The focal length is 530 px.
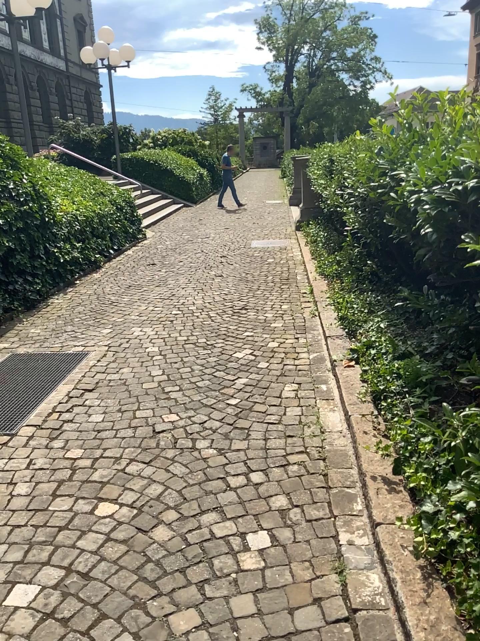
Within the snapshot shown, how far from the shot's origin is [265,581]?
1902 mm

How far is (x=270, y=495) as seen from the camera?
236 centimetres

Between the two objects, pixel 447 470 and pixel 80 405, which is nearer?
pixel 447 470

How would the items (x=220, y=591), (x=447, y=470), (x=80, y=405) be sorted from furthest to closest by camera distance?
(x=80, y=405), (x=447, y=470), (x=220, y=591)

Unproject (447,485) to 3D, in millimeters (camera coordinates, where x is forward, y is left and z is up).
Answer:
(1961, -769, -635)

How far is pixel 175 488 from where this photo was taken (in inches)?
95.9

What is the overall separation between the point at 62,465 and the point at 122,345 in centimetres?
165

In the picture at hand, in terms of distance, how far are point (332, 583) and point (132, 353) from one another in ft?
8.38

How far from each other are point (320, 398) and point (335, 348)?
2.69 ft

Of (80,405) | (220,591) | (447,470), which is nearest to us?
(220,591)

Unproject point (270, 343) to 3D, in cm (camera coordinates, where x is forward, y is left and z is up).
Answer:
(417, -24, -23)

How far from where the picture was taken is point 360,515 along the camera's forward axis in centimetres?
216

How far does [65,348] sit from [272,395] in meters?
1.83

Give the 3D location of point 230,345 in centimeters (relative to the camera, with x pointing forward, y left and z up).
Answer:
(416, 7, -25)

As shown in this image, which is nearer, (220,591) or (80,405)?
(220,591)

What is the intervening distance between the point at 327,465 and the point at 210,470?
56cm

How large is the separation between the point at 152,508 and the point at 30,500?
0.57m

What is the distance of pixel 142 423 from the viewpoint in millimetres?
3027

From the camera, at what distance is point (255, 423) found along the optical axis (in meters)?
2.99

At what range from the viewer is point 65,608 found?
1785mm

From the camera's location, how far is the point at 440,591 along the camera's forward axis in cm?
165

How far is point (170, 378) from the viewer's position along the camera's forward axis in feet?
11.9
